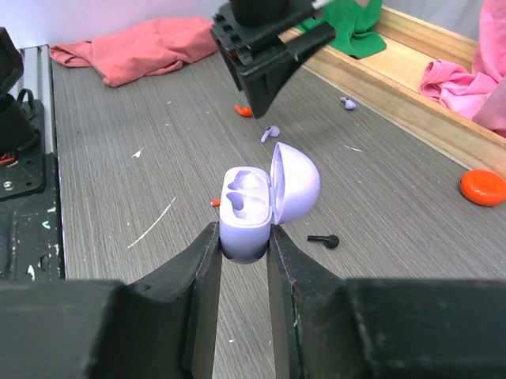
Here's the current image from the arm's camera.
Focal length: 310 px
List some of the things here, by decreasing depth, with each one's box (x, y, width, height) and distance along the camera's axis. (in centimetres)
1. green cloth: [298, 0, 89, 58], 60.5 cm
2. pink cloth: [50, 17, 167, 71], 53.1 cm
3. pink cloth: [420, 0, 86, 135], 47.7 cm
4. lavender earbud: [340, 97, 17, 14], 47.3 cm
5. wooden tray: [305, 7, 201, 171], 44.0 cm
6. black earbud: [307, 235, 33, 15], 31.9 cm

